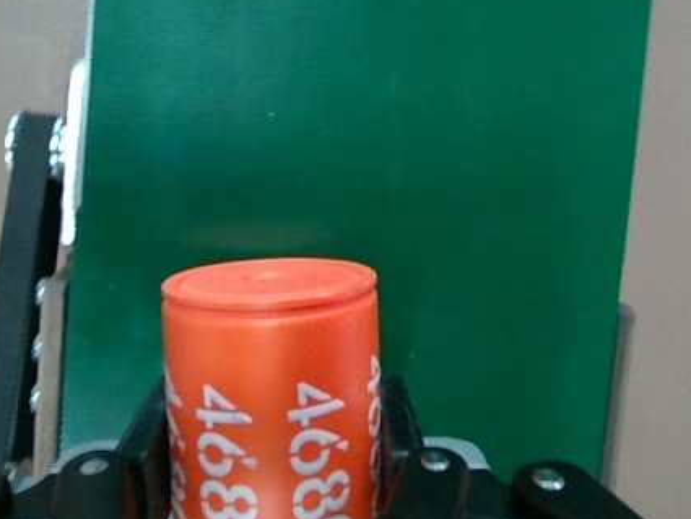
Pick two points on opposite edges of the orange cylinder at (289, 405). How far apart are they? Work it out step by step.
Real size ≈ 4.2 cm
Endpoints: (168, 405), (379, 405)
Apparent size = 379 − 168 = 211 px
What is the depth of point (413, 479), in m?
0.109
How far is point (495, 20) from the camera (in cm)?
16.4
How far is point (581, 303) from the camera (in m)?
0.172
